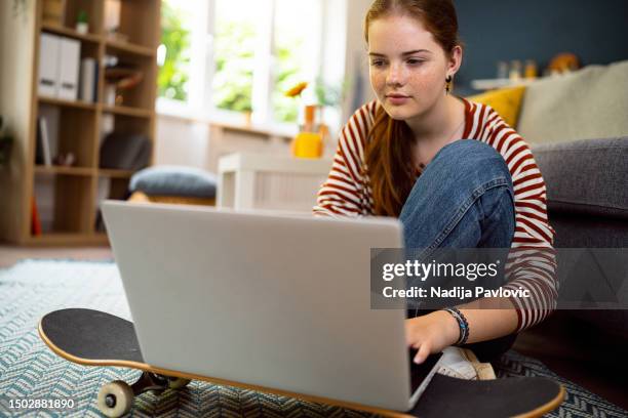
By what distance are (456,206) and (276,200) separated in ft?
4.60

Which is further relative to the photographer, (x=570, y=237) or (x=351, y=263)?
(x=570, y=237)

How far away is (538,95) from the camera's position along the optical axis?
2.03m

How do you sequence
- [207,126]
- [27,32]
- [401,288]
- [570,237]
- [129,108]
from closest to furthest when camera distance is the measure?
[401,288]
[570,237]
[27,32]
[129,108]
[207,126]

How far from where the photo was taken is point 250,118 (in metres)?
4.02

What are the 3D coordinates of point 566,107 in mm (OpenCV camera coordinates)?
(810, -327, 1842)

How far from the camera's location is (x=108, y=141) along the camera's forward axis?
10.1 feet

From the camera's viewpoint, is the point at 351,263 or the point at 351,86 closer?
the point at 351,263

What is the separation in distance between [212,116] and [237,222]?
11.3 ft

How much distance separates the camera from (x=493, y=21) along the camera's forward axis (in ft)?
14.9

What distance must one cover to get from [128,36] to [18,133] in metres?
0.89

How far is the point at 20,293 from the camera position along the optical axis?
59.7 inches

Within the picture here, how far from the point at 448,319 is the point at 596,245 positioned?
544 mm

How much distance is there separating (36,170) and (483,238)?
239 centimetres

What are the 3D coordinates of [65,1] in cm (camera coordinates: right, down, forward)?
(-124, -104, 288)

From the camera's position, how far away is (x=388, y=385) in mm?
558

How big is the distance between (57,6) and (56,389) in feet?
7.74

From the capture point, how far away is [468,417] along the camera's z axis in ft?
1.93

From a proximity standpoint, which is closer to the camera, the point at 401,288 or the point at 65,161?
the point at 401,288

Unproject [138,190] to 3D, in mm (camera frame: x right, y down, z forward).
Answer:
(-824, -89, 2693)

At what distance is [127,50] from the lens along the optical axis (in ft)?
9.90

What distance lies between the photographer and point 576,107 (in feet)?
5.96

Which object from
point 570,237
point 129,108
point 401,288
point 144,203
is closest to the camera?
point 401,288
